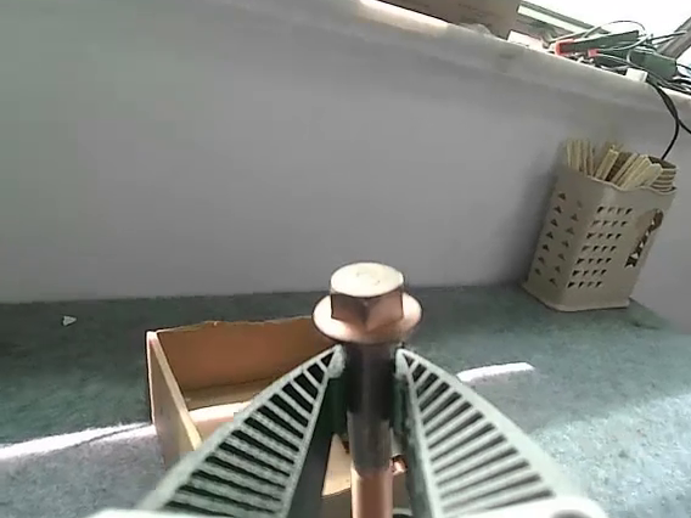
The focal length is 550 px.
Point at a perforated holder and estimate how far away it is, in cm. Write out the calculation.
Pixel: (599, 232)
Opposite edges: (578, 309), (615, 187)
Size in the image = √((615 − 578)² + (309 − 187)²) = 127 px
Real size ≈ 15.3 cm
Distance from the camera = focal length × real size ÷ size in the image = 550 × 15.3 ÷ 127 = 66.3 cm
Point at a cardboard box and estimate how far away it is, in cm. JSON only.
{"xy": [490, 5], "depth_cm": 53.0}
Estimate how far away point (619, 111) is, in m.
0.662
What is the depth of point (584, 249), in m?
0.631
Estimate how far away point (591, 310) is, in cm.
67.2
